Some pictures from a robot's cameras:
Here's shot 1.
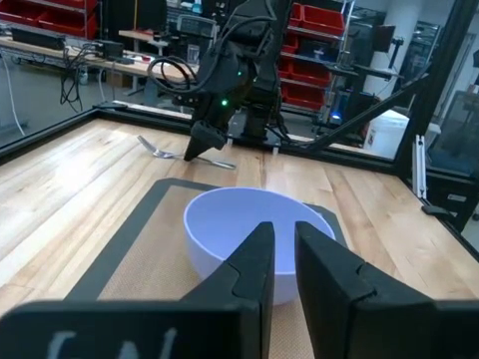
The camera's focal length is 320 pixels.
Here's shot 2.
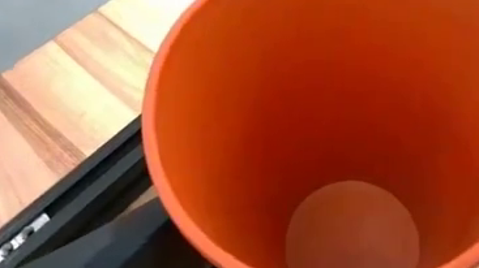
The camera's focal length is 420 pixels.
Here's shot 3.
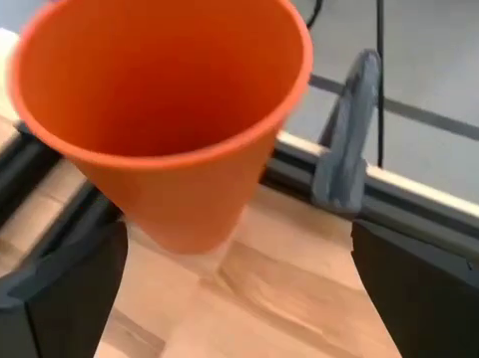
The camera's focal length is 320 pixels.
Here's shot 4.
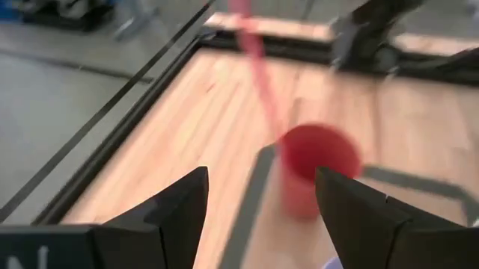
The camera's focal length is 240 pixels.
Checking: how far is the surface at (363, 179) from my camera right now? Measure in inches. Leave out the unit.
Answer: 13.3
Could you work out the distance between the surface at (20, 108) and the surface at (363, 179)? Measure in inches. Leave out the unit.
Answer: 88.0
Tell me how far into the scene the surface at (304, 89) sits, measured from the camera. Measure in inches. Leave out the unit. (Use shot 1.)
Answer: 137.1
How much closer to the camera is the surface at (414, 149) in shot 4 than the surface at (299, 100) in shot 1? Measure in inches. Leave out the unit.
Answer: 124.2
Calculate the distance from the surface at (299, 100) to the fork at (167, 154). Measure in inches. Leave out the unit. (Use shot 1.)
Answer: 122.6
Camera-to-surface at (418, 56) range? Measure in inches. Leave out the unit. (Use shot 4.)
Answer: 19.7
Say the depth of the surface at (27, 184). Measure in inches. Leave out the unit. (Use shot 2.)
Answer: 8.7
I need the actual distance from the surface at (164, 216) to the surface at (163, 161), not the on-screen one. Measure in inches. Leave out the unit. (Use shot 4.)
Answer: 12.7
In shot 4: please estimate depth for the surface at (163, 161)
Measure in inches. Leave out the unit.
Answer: 14.5
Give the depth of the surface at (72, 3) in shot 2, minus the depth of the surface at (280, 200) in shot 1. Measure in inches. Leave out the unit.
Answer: 54.3
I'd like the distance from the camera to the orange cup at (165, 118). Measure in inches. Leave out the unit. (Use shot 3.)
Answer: 5.8
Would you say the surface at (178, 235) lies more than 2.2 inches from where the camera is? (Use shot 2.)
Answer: Yes.
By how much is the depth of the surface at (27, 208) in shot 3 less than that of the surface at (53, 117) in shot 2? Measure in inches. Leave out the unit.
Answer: 2.8
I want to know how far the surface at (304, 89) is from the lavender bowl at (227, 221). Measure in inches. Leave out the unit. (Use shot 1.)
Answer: 132.1
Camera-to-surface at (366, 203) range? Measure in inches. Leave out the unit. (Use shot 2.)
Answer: 6.0
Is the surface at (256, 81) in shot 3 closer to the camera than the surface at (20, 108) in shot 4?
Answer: Yes.
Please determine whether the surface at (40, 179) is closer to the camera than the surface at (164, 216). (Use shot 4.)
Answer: No.
